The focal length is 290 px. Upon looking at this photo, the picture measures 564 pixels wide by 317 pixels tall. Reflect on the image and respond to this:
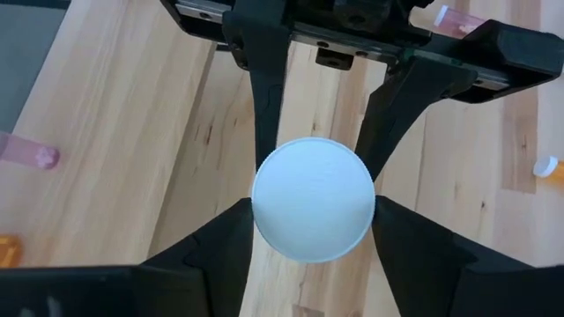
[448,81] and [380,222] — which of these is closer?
[380,222]

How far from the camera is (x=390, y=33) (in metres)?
0.130

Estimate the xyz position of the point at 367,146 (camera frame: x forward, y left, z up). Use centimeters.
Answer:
(13.7, -4.0, 0.7)

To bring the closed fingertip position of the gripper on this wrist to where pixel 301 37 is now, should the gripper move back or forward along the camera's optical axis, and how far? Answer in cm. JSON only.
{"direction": "forward", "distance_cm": 3.0}

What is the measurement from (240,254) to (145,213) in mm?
204

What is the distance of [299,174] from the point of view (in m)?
0.102

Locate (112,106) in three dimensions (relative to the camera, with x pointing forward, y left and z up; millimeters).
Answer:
(290, 177, 57)

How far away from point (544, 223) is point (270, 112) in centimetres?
38.2

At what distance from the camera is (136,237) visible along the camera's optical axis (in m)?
0.251

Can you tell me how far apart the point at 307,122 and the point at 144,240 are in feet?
0.843

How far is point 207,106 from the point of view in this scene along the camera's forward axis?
443 millimetres

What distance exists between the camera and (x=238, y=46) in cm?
13.5

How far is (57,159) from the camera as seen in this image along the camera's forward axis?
0.928 ft

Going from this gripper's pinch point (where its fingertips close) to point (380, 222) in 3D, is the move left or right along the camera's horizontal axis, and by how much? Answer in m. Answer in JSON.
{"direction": "right", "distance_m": 0.022}

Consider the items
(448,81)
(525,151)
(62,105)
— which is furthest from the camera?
(525,151)

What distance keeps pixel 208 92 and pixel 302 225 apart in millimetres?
395

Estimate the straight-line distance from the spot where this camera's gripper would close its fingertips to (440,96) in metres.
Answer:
0.079

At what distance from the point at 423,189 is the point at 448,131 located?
0.284 feet

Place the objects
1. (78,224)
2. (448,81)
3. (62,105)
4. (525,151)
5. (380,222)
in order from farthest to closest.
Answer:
(525,151), (62,105), (78,224), (448,81), (380,222)

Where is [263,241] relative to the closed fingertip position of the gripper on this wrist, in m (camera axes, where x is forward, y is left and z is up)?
(0.268, 0.038, -0.087)

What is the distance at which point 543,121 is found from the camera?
1.179 ft

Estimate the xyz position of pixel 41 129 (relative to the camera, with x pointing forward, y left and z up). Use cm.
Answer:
(29.6, 25.5, 3.3)

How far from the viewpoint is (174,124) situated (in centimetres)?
27.3

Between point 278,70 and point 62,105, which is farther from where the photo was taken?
point 62,105

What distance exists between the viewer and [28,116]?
0.993ft

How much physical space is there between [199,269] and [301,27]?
0.389ft

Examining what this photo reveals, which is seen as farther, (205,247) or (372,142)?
(372,142)
